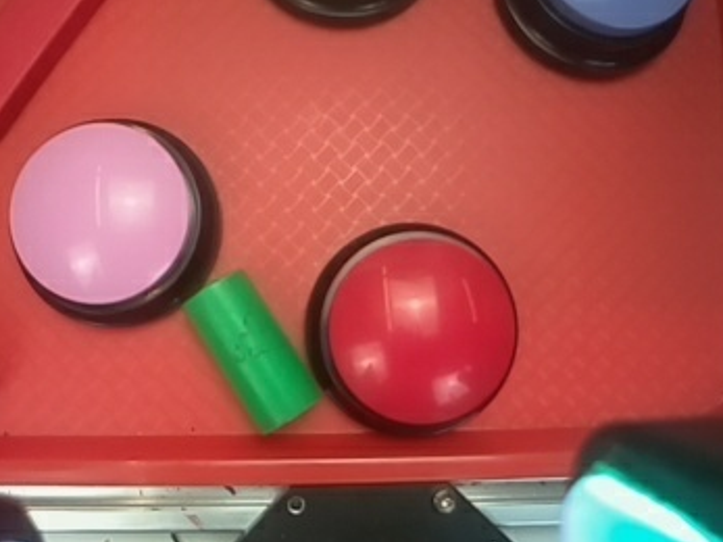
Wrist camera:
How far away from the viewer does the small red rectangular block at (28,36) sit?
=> Its depth is about 11.1 inches.
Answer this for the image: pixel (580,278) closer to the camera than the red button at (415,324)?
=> No
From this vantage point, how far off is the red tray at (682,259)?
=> It's 12.2 inches away.
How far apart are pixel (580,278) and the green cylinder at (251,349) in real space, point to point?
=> Approximately 5.8 inches.
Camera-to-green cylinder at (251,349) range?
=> About 10.2 inches.
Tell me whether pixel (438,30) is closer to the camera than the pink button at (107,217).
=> No
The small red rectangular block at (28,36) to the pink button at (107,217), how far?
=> Around 3.8 inches, point to point.
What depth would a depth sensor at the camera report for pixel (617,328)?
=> The camera is 12.0 inches from pixel (617,328).
